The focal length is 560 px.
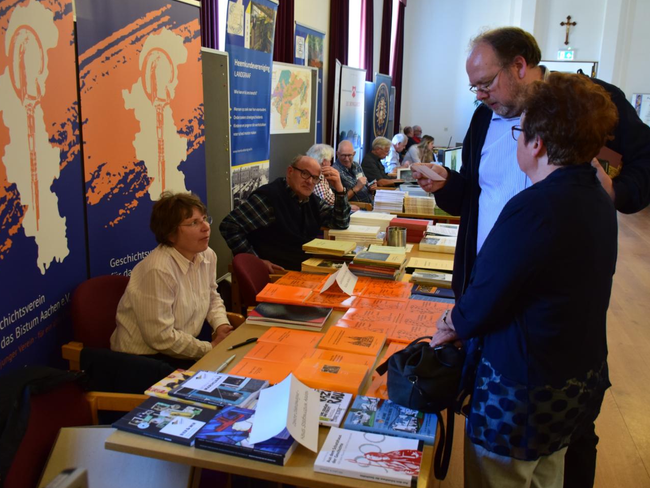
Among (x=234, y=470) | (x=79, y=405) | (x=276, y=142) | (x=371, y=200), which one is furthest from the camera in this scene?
(x=371, y=200)

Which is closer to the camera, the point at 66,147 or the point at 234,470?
the point at 234,470

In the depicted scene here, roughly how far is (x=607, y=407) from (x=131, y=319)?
263cm

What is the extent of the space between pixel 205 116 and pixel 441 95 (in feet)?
34.0

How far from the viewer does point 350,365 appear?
180 cm

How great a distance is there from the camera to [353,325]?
2.18m

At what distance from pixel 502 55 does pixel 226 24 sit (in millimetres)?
2684

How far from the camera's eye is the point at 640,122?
68.9 inches

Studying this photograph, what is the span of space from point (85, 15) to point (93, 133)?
1.61 ft

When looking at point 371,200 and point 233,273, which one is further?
point 371,200

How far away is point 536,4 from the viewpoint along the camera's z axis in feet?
39.5

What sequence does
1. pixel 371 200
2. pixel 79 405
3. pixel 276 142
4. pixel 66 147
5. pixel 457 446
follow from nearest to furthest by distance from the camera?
pixel 79 405, pixel 66 147, pixel 457 446, pixel 276 142, pixel 371 200

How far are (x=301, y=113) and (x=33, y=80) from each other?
366 cm

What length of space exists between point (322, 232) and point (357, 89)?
4602 mm

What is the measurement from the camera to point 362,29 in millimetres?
9332

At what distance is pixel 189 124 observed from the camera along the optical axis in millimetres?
3207

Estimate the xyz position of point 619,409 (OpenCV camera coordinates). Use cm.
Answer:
(168, 94, 316)

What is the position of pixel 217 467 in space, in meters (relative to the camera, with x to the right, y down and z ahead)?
(-0.25, 0.53, 1.34)

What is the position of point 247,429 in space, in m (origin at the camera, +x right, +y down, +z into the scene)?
(-0.19, 0.46, 1.41)

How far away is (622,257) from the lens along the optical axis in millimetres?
6659

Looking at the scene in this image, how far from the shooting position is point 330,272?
2837 millimetres

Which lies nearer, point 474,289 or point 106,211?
point 474,289

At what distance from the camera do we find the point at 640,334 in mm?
4281
